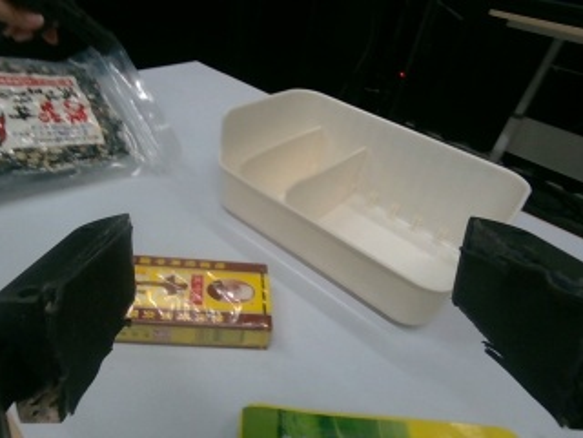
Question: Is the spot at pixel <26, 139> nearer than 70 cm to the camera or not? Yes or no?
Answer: yes

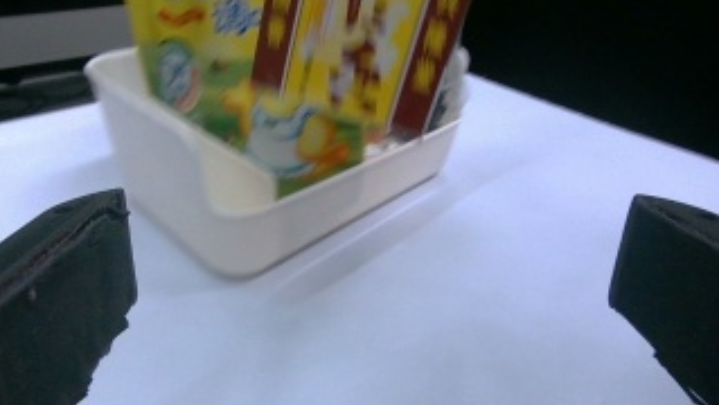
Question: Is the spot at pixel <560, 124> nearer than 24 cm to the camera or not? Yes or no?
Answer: no

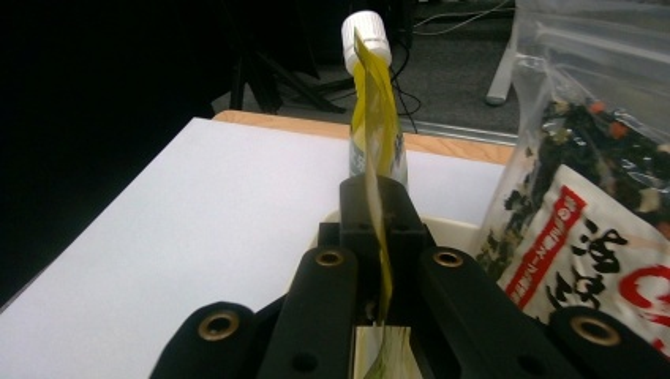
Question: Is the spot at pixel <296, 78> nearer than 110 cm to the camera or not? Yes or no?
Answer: no

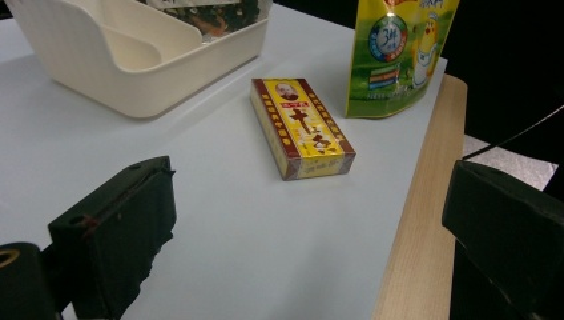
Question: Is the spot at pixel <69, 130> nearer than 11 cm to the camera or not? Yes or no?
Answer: no

